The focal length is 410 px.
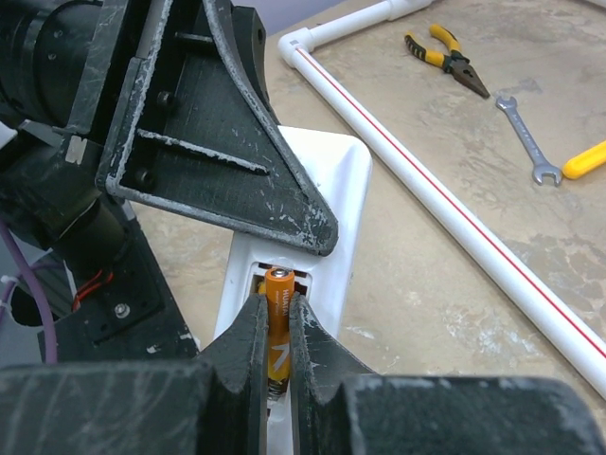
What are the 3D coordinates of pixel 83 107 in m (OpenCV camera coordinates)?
(-0.078, -0.043, 0.143)

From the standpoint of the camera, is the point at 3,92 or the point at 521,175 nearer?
the point at 3,92

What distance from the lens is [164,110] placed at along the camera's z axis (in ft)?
0.493

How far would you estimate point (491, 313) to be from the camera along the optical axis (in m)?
0.320

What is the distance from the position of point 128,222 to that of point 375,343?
0.290m

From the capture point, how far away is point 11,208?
0.297 m

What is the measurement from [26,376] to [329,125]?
0.478 m

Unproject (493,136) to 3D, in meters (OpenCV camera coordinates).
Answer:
(0.199, -0.096, 0.438)

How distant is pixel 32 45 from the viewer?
0.527ft

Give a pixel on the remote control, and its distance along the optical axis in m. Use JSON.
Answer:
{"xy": [338, 180], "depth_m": 0.154}

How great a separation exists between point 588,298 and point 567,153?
0.527ft

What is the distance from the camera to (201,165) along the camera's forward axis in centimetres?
15.1

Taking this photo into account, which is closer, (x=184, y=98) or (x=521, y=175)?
(x=184, y=98)

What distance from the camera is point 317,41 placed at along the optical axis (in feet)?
1.908

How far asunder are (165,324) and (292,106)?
0.311 m

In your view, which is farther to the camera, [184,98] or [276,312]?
[184,98]

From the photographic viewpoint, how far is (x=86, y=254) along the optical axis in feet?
1.210

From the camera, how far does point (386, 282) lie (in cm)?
35.0
